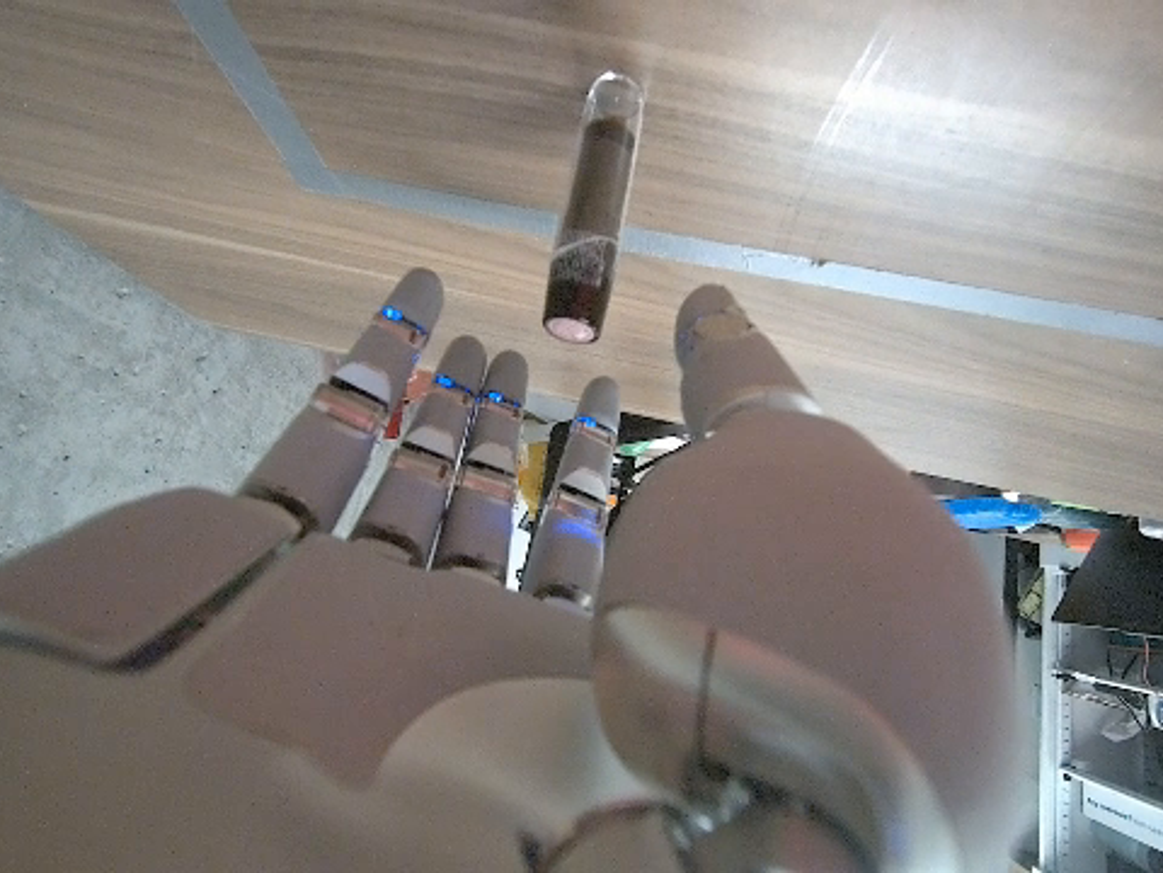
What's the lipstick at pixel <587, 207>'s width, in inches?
0.7 inches.
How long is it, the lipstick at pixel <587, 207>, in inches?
3.2 inches.
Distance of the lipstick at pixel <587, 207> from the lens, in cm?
15.4 centimetres.
